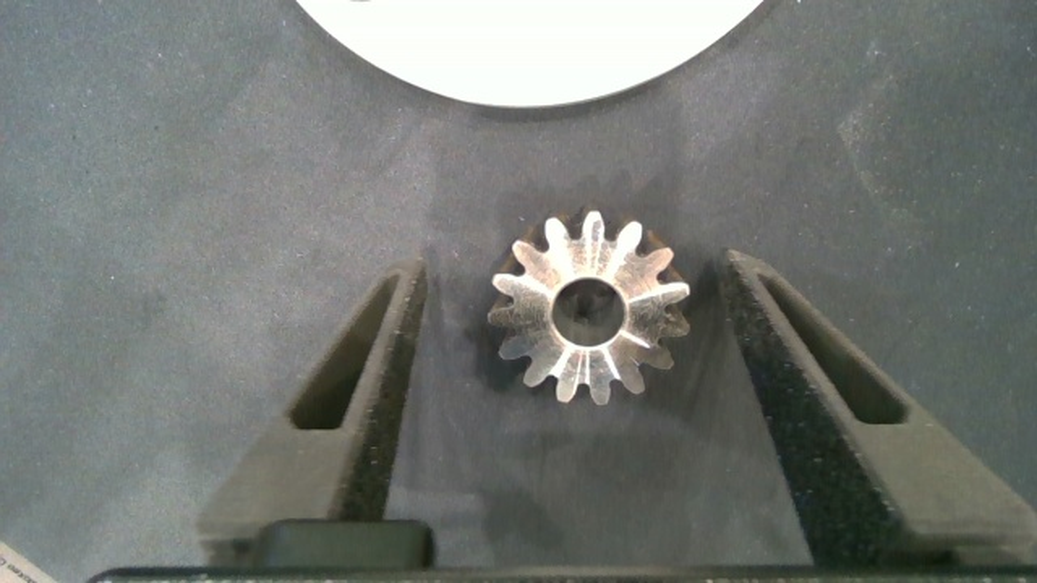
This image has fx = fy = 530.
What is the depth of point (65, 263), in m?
0.147
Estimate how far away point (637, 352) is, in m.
0.113
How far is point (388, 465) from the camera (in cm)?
8.6
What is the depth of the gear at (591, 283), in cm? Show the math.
Physical span ≈ 3.8 cm
Edge pixels: (583, 384), (597, 212)
Apparent span = sqrt((597 - 583)^2 + (384 - 212)^2) = 173 px
Depth = focal length * physical span / apparent span = 530 * 3.8 / 173 = 11.6 cm
